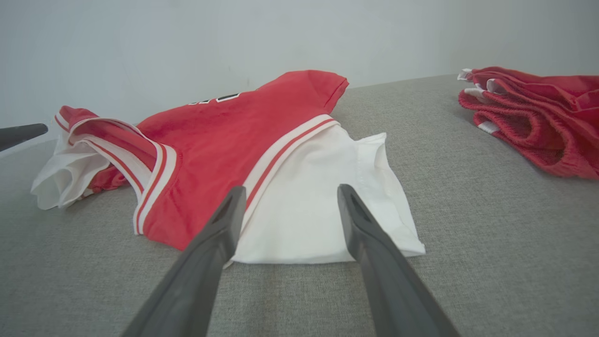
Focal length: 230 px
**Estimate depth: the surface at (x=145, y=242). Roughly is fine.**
177 mm

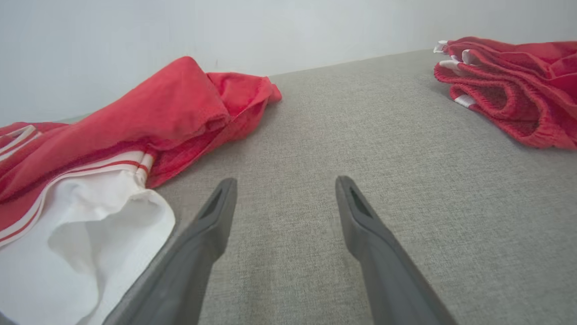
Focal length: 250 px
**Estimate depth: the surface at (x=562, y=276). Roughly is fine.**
112 mm

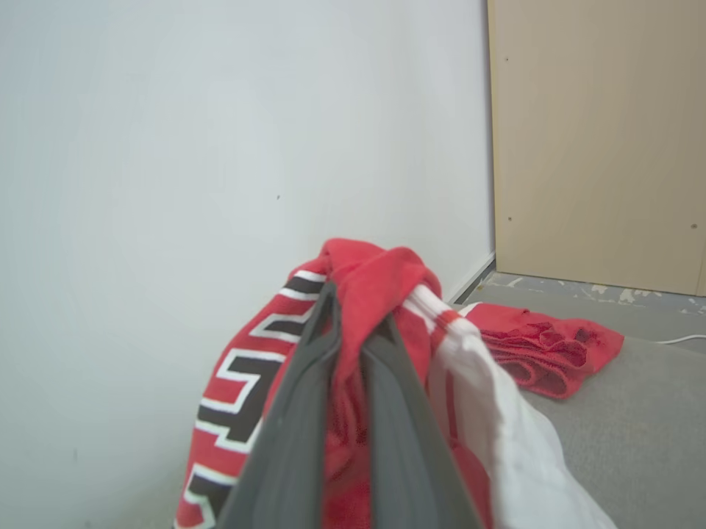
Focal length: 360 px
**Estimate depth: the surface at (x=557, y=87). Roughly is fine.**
1065 mm

